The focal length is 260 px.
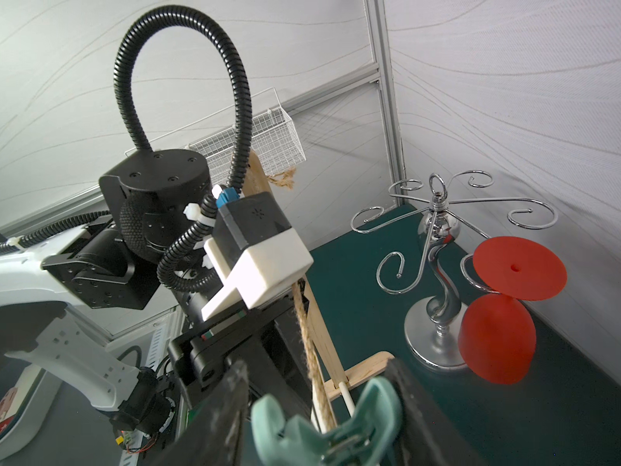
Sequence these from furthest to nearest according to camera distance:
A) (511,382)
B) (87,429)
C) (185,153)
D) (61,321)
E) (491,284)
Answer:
(87,429) → (61,321) → (511,382) → (491,284) → (185,153)

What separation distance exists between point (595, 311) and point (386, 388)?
0.522m

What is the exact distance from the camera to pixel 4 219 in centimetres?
58.2

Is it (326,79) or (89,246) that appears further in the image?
(326,79)

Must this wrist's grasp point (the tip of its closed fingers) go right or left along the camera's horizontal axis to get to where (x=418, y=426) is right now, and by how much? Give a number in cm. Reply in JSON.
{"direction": "right", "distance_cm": 2.5}

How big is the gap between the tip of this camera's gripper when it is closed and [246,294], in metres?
0.053

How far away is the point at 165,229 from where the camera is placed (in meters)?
0.196

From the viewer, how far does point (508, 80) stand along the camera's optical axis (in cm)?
36.2

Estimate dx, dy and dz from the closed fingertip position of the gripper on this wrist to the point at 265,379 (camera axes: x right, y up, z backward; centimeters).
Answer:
(-3.0, -3.7, -7.0)

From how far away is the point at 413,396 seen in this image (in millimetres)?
71

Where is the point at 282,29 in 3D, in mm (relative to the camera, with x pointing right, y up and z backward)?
(-59, 407, -553)

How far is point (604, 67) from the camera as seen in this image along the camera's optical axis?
0.261 m

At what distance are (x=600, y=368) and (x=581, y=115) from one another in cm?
39.1

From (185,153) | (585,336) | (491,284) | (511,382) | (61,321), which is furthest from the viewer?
(585,336)

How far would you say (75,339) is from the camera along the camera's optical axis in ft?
1.369

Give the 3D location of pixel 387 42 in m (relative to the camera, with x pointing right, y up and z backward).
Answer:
(0.176, 0.409, -0.591)

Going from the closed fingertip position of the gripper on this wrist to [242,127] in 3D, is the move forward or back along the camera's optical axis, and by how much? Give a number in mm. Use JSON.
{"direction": "forward", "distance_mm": 46}

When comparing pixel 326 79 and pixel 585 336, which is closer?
pixel 585 336

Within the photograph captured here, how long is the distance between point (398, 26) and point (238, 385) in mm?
669

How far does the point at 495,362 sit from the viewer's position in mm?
327

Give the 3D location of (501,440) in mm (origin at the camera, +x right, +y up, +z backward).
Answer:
(290, -295, -401)

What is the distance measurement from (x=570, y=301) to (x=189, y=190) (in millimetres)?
585

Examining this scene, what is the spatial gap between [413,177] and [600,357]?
0.496 m

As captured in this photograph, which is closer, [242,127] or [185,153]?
[242,127]

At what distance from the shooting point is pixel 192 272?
204 mm

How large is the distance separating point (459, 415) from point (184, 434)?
52.2cm

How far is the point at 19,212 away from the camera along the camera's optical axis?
22.95 inches
